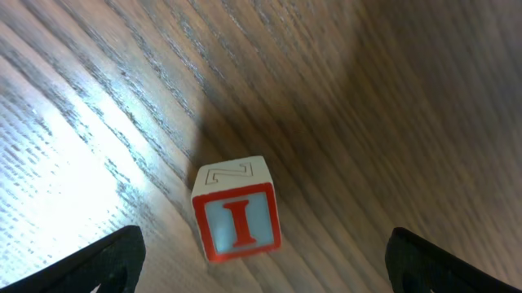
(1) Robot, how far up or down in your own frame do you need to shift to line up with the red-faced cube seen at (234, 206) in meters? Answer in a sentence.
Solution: The gripper's vertical error to the red-faced cube seen at (234, 206), expressed in its own frame, is 0.010 m up.
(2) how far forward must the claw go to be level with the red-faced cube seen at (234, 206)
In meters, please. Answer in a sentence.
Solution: To be level with the red-faced cube seen at (234, 206), the gripper must still advance 0.007 m.
